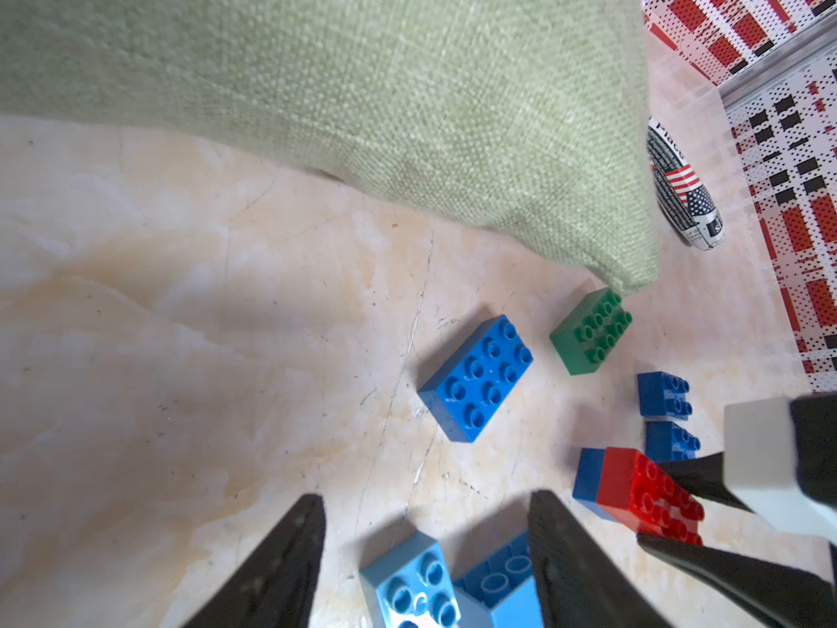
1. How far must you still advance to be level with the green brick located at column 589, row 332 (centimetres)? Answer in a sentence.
In the gripper's forward direction, the gap from the tips to the green brick located at column 589, row 332 measures 14.3 cm.
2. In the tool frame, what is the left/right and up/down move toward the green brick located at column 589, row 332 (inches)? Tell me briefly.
Move the gripper 4.3 in right and 1.2 in down.
